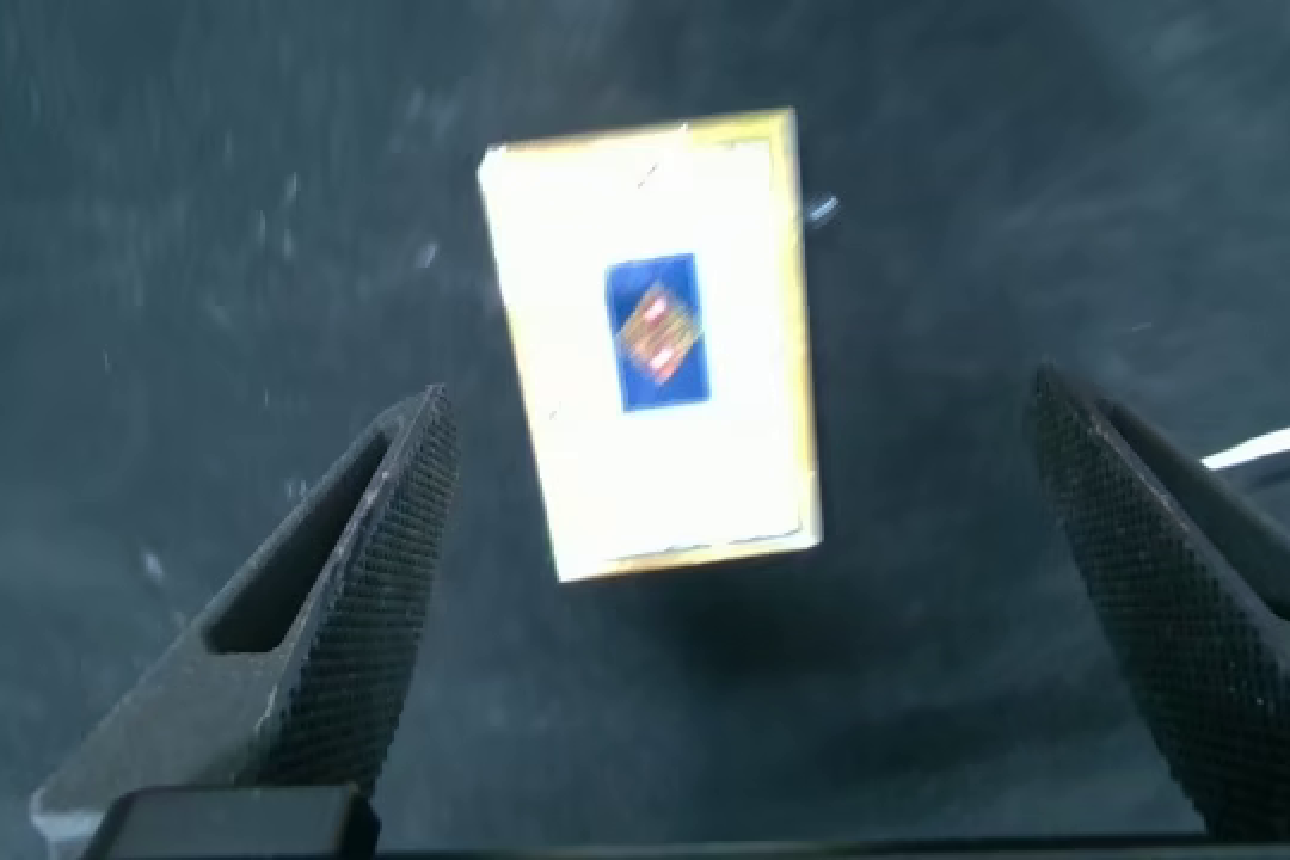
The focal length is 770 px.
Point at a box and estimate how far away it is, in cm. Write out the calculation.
Location: (648, 230)
Edges: (634, 130), (689, 564)
Size in the image = sqrt((689 - 634)**2 + (564 - 130)**2) = 437 px
Actual size ~ 9.6 cm
Depth = focal length * actual size / size in the image = 770 * 9.6 / 437 = 16.9 cm
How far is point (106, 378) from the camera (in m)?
0.177
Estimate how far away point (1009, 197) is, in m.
0.176
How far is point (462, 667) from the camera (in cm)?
20.7
